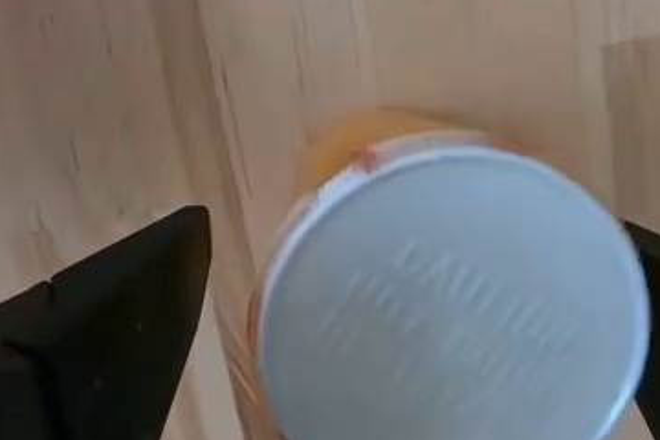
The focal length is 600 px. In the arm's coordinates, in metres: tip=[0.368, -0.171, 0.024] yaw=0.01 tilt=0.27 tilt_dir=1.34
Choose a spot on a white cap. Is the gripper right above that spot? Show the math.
White cap: at (453, 341)
Going straight down, the gripper lands at: (405, 242)
Offset right in the picture ~ -0.001 m
Offset up in the picture ~ 0.000 m
Picture right, in the arm's axes = (cos(yaw), sin(yaw)) = (cos(0.01), sin(0.01)) = (1.000, 0.010)
Picture up, in the arm's axes = (-sin(yaw), cos(yaw)) = (-0.010, 1.000)
Move = offset right * picture right + offset up * picture up = -0.001 * (1.000, 0.010) + 0.000 * (-0.010, 1.000) = (-0.001, 0.000) m
Target = tip + move = (0.368, -0.171) + (-0.001, 0.000) = (0.367, -0.171) m
Length of the move = sqrt((-0.001)**2 + 0.000**2) = 0.001 m
Lined up (within 0.02 m)? 0.001 < 0.02, so yes
